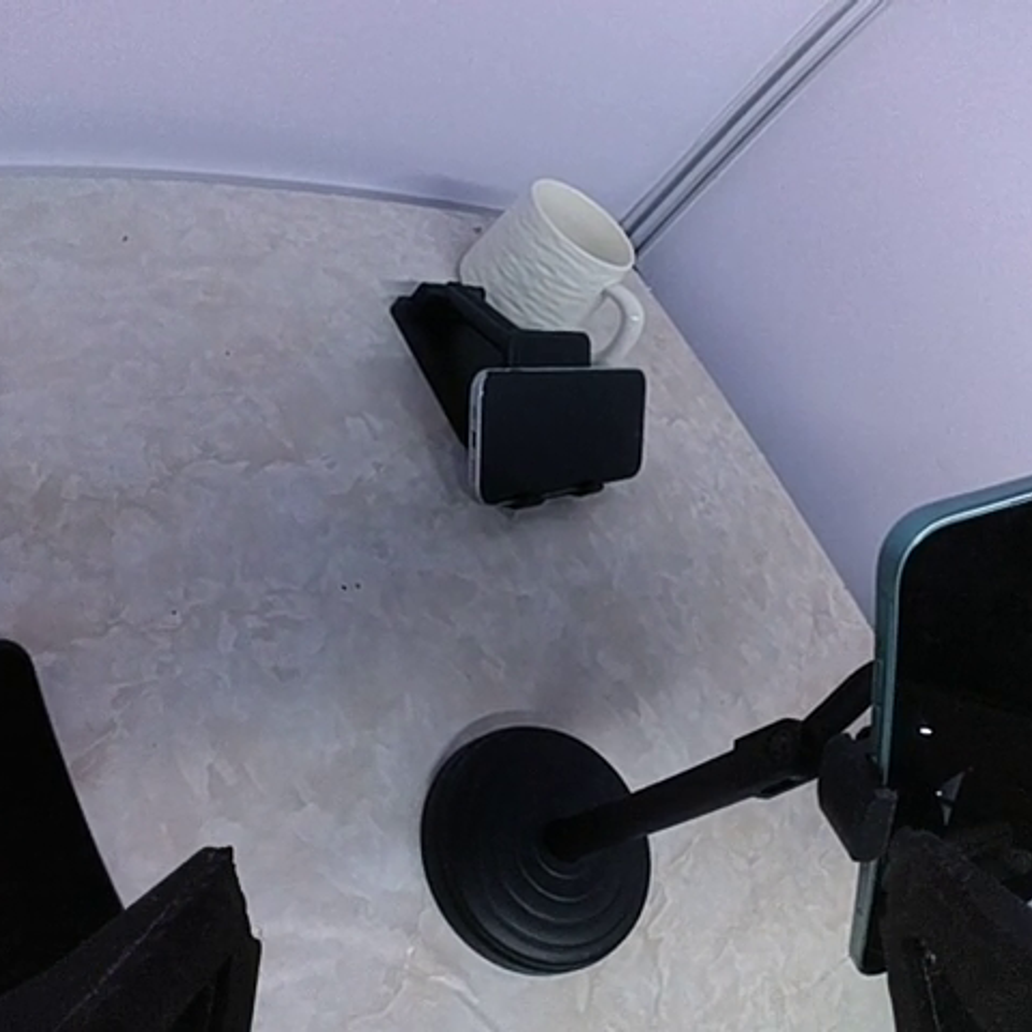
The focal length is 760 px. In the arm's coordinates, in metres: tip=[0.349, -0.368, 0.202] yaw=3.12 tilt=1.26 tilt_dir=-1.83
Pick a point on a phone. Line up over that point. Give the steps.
Phone: pixel (1000, 579)
Where the gripper would land: (232, 975)
Gap right in the picture ≈ 0.077 m
Gap up in the picture ≈ 0.056 m
Picture right, in the arm's axes = (cos(yaw), sin(yaw)) = (cos(3.12), sin(3.12)) = (-1.000, 0.022)
Picture up, in the arm's axes = (-sin(yaw), cos(yaw)) = (-0.022, -1.000)
Move = gap right · picture right + gap up · picture up = 0.077 · (-1.000, 0.022) + 0.056 · (-0.022, -1.000) = (-0.078, -0.054) m
New position = tip + move = (0.349, -0.368) + (-0.078, -0.054) = (0.271, -0.422) m
Distance to move = √((-0.078)² + (-0.054)²) = 0.095 m
Already lined up (within 0.02 m)? 0.095 ≥ 0.02, so no
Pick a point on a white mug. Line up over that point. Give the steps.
White mug: pixel (551, 256)
Where the gripper would land: (232, 975)
Gap right in the picture ≈ 0.080 m
Gap up in the picture ≈ 0.412 m
Picture right, in the arm's axes = (cos(yaw), sin(yaw)) = (cos(3.12), sin(3.12)) = (-1.000, 0.022)
Picture up, in the arm's axes = (-sin(yaw), cos(yaw)) = (-0.022, -1.000)
Move = gap right · picture right + gap up · picture up = 0.080 · (-1.000, 0.022) + 0.412 · (-0.022, -1.000) = (-0.089, -0.410) m
New position = tip + move = (0.349, -0.368) + (-0.089, -0.410) = (0.260, -0.778) m
Distance to move = √((-0.089)² + (-0.410)²) = 0.420 m
Already lined up (within 0.02 m)? 0.420 ≥ 0.02, so no
